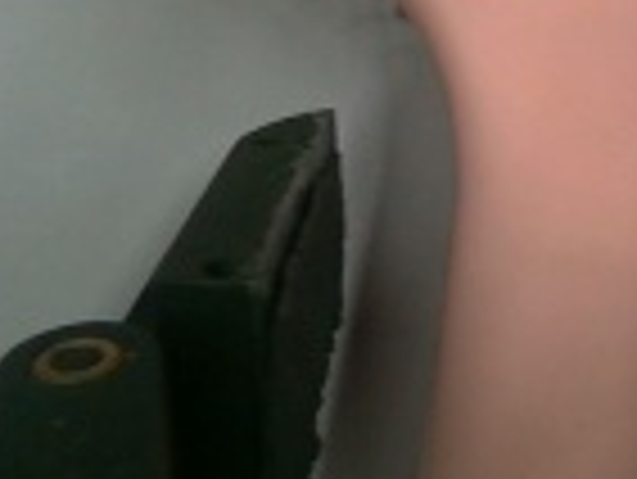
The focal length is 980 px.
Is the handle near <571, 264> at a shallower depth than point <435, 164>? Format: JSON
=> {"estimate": true}
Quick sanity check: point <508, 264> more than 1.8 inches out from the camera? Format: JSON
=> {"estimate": true}
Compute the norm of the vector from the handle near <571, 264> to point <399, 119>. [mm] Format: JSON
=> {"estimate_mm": 35}
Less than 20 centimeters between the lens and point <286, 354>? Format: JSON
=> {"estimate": true}
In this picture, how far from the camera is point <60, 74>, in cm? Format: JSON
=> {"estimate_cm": 11.9}
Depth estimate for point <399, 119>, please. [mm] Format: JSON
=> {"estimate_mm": 115}
